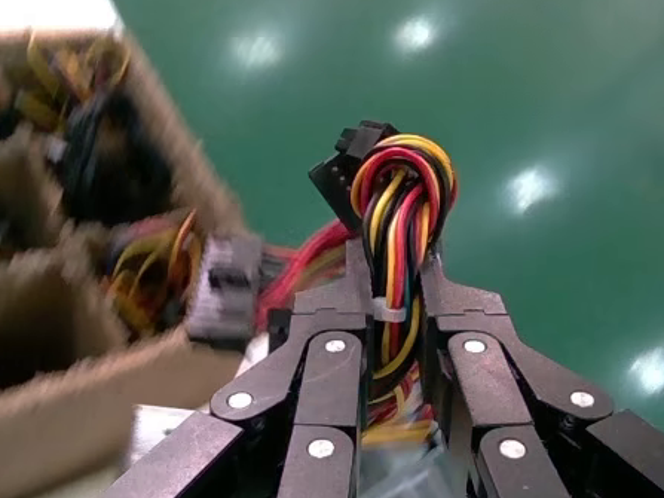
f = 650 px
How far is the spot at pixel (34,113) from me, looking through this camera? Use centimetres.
Estimated at 47.1 centimetres.

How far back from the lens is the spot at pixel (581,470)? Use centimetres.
The camera is 9.5 centimetres from the spot at pixel (581,470).

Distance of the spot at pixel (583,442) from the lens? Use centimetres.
Close to 9.4 centimetres.

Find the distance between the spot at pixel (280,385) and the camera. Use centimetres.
Its depth is about 10.5 centimetres.

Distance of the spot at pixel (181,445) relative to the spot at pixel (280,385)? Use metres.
Roughly 0.020 metres in a straight line.

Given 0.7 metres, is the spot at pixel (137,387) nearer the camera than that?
Yes

